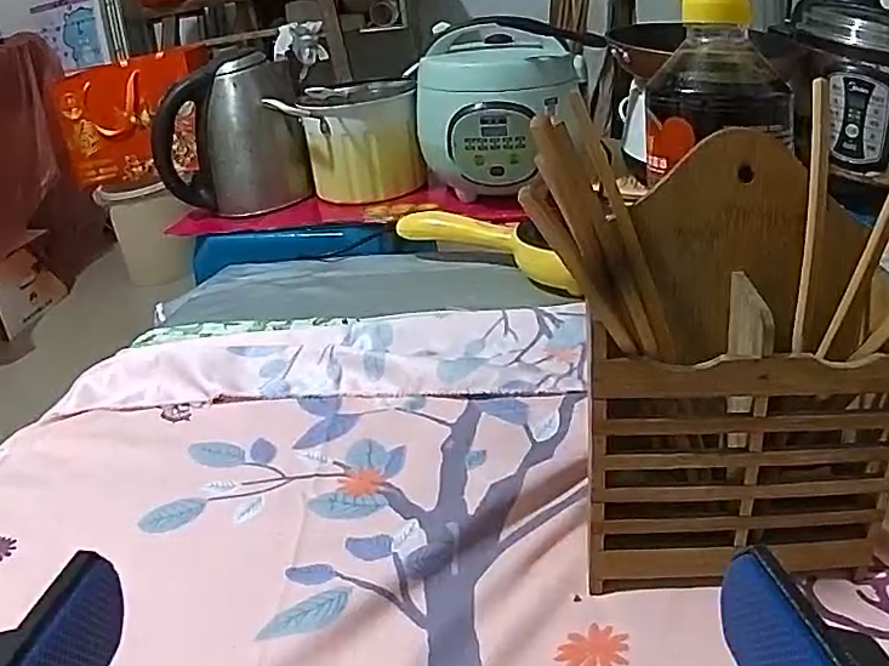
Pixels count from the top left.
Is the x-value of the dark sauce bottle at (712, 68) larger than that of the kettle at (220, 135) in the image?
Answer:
yes
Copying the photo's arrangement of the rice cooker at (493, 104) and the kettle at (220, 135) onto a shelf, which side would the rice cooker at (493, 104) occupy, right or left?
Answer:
right
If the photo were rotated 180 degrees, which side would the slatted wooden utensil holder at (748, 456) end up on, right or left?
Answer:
left
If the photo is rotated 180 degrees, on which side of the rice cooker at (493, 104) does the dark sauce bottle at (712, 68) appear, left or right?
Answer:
left
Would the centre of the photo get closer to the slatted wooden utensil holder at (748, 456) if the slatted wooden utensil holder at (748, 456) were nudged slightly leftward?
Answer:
yes
